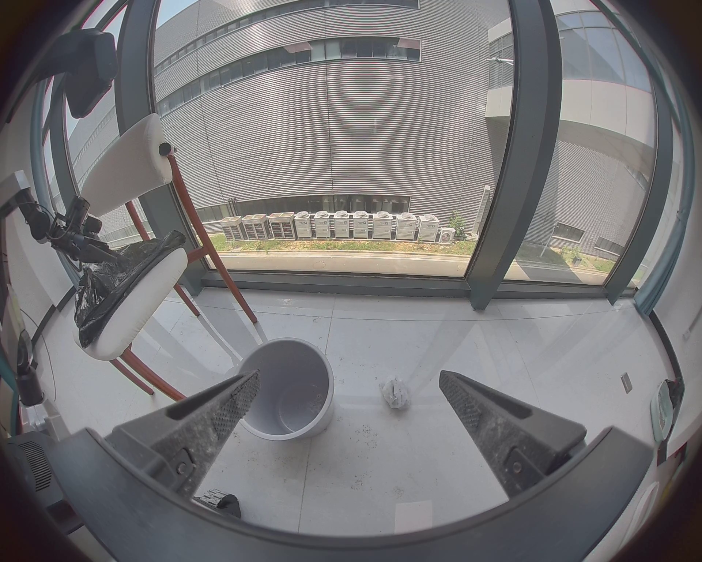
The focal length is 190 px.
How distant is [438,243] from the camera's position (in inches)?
29.11

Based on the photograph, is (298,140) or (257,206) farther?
(257,206)

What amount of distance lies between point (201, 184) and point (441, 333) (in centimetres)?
116.9

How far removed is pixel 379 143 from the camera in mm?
531

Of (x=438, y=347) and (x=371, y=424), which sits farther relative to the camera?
(x=438, y=347)

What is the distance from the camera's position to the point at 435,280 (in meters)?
0.821

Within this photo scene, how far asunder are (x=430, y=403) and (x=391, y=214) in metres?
0.658

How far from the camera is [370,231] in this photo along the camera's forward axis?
741 mm

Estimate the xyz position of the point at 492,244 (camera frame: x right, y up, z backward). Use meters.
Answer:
(0.554, 0.140, -0.616)

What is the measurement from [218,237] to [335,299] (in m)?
0.656

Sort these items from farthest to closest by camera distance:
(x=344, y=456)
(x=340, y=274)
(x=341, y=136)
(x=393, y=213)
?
1. (x=340, y=274)
2. (x=393, y=213)
3. (x=341, y=136)
4. (x=344, y=456)

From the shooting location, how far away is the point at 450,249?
75.1 cm

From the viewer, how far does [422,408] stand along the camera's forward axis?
47.6cm

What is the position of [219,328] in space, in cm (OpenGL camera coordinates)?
(-55.4, -19.9, -71.1)

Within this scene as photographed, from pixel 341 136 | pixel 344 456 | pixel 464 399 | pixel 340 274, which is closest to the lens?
pixel 464 399

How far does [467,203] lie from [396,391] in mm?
705

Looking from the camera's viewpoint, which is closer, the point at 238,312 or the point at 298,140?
the point at 298,140

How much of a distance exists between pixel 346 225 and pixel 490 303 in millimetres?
758

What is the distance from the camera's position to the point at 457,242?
2.377ft

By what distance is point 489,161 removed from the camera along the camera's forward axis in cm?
50.2

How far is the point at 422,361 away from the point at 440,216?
53.5 cm

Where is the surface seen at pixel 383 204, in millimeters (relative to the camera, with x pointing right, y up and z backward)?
(127, 284, -666)

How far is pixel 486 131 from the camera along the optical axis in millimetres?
439
